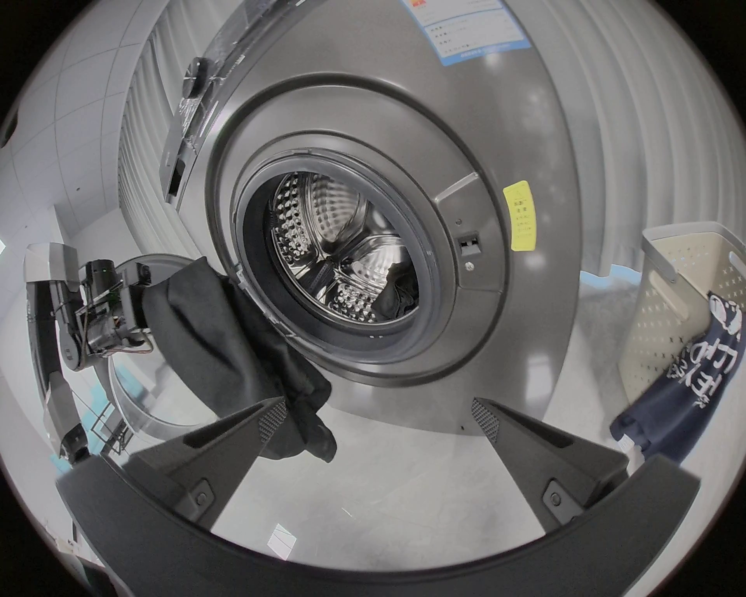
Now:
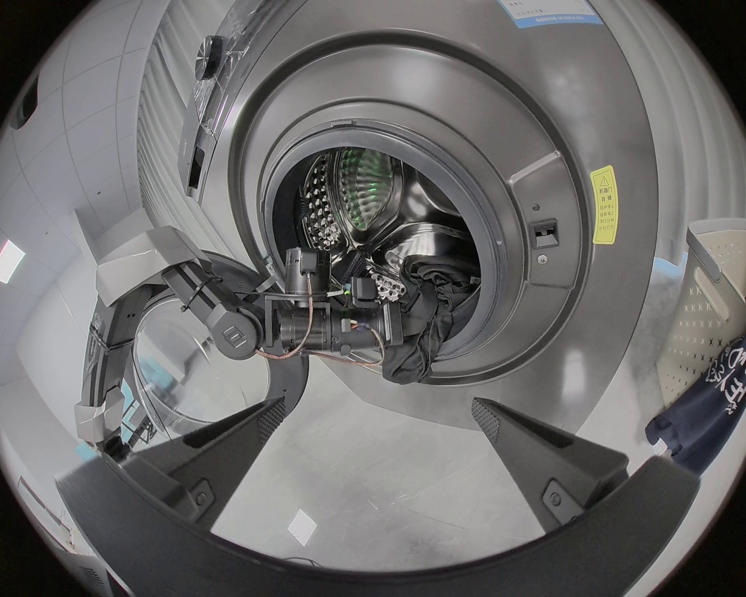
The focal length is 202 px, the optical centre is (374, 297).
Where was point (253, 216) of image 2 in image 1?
[226, 226]
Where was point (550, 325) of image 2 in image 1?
[486, 326]
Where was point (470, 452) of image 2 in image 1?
[435, 454]
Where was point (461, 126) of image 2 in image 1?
[393, 155]
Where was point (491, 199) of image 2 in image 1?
[420, 216]
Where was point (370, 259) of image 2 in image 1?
[338, 269]
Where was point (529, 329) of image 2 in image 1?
[468, 330]
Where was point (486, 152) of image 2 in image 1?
[414, 176]
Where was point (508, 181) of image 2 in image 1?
[434, 200]
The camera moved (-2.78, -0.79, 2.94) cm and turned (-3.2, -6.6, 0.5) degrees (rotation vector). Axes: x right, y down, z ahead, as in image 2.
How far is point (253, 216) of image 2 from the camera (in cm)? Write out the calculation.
Match in image 1: (226, 226)
Lens distortion: too large to triangulate
Estimated depth ≈ 27.1 cm
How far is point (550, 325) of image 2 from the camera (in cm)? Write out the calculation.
Match in image 1: (486, 326)
Lens distortion: too large to triangulate
Estimated depth ≈ 15.9 cm
